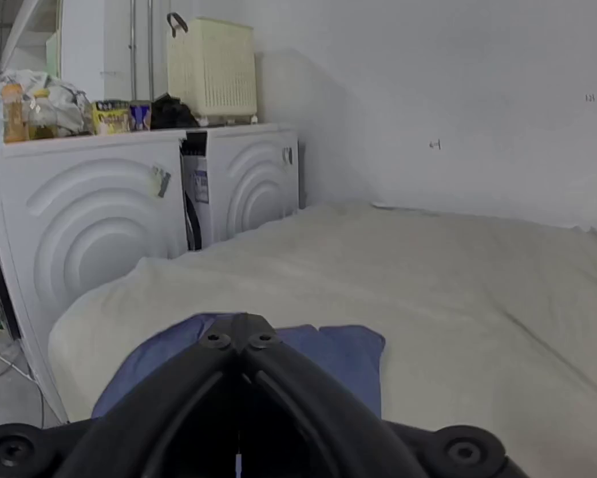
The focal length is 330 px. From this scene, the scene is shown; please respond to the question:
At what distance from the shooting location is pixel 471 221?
104.9 centimetres

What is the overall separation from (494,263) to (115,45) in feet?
6.323

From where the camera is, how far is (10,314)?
1.918 ft

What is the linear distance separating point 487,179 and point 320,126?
2.579ft

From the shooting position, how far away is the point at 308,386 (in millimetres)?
77

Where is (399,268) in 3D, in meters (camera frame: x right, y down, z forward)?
(0.233, 0.073, 0.745)

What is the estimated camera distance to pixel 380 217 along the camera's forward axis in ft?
3.716

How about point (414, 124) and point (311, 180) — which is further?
point (311, 180)

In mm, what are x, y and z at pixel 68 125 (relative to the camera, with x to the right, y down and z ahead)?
(-673, -316, 753)

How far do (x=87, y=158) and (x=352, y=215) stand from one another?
0.866m

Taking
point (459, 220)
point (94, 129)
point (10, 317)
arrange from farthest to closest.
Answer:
point (459, 220) → point (94, 129) → point (10, 317)

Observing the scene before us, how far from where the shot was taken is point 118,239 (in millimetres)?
778

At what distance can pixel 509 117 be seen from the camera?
1.021 meters

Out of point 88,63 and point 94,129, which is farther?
point 88,63

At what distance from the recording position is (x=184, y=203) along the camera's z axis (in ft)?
3.138

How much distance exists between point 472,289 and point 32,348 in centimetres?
101.8

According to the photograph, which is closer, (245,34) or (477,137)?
(477,137)

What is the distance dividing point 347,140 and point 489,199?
2.199ft

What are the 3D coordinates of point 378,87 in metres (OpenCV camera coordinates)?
(0.363, -0.620, 1.270)

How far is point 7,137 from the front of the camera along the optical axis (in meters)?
0.579

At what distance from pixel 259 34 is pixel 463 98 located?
1.098 m

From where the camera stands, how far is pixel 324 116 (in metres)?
1.453

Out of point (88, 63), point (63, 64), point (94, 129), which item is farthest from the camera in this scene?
point (63, 64)
